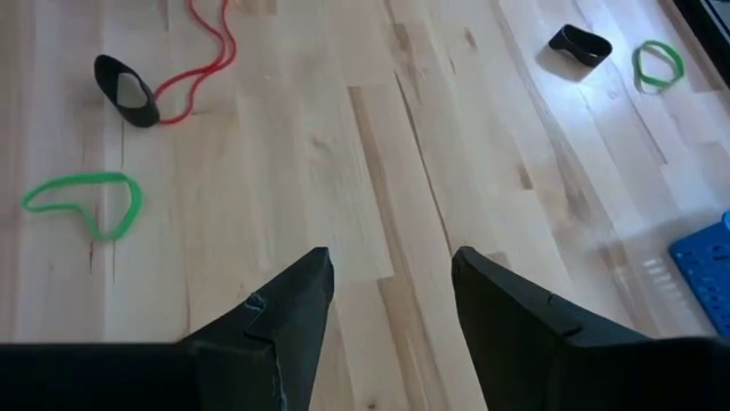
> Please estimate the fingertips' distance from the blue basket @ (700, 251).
Looks like 289 millimeters.
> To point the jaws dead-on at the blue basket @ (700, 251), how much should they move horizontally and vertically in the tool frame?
Move 238 millimeters to the right and 74 millimeters down.
